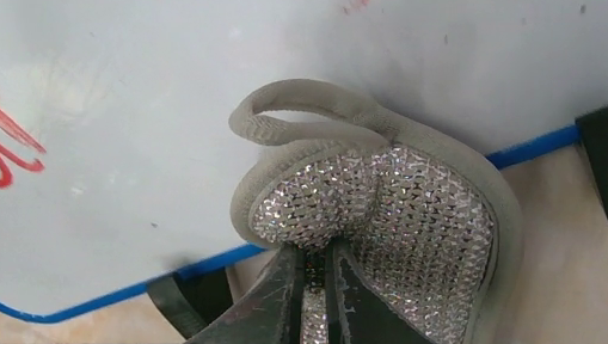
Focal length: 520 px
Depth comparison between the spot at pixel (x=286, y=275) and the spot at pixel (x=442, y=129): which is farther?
Checking the spot at pixel (x=286, y=275) against the spot at pixel (x=442, y=129), the farther from the camera turns out to be the spot at pixel (x=442, y=129).
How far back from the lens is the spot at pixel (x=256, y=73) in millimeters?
Looking through the camera, the spot at pixel (x=256, y=73) is about 126 mm away.
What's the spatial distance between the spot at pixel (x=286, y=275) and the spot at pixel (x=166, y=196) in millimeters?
The 3D distance between the spot at pixel (x=286, y=275) and the spot at pixel (x=166, y=196) comes to 64 mm.
